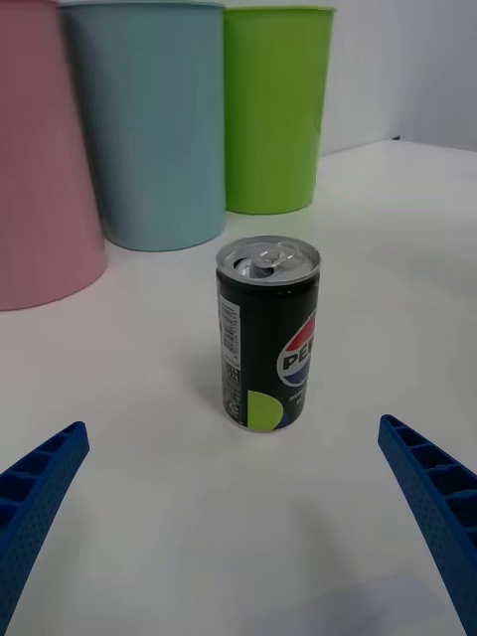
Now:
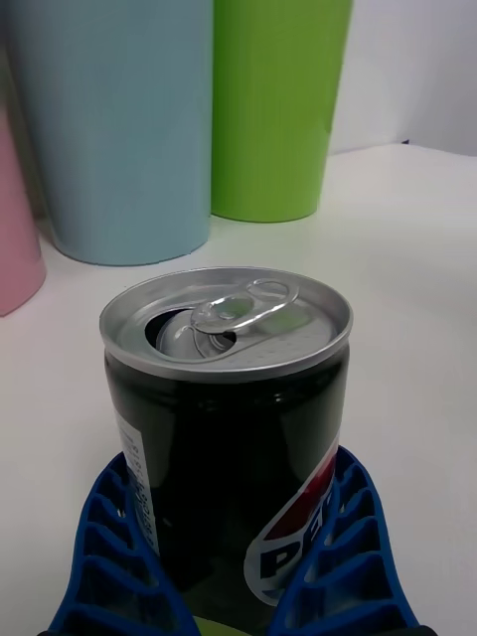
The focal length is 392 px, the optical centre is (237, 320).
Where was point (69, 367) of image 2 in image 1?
[137, 314]
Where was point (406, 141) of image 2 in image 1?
[397, 137]
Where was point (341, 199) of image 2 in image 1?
[332, 192]
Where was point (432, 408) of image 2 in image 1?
[380, 327]
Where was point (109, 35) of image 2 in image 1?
[153, 90]
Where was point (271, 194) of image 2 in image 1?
[273, 191]
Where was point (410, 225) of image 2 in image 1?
[387, 209]
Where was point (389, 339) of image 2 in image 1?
[357, 289]
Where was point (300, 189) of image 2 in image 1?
[296, 186]
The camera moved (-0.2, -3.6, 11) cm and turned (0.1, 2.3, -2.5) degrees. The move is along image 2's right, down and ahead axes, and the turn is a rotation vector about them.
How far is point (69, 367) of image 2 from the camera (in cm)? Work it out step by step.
Match in image 1: (137, 314)
Lens distortion: small
Corrected for the turn = (137, 314) rotated by (-0.1, -2.3, 2.5) degrees = (120, 310)
Shift in y = 310 − 367 = -57 px
Pixels from centre = 310 − 320 = -10 px
Depth = (focal length × move down − pixels from centre × move ahead) / shift = (392 × (-3.6) − (-10) × 11) / (-57) = (-1411.2 − (-110)) / (-57) = -1301.2 / (-57) = 22.8 cm
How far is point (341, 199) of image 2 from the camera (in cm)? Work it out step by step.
Match in image 1: (332, 192)
Lens distortion: small
Corrected for the turn = (332, 192) rotated by (-0.1, -2.3, 2.5) degrees = (321, 198)
Shift in x = 321 − 341 = -20 px
Pixels from centre = 321 − 237 = 84 px
Depth = (focal length × move right − pixels from centre × move ahead) / shift = (392 × (-0.2) − 84 × 11) / (-20) = (-78.4 − 924) / (-20) = -1002.4 / (-20) = 50.1 cm
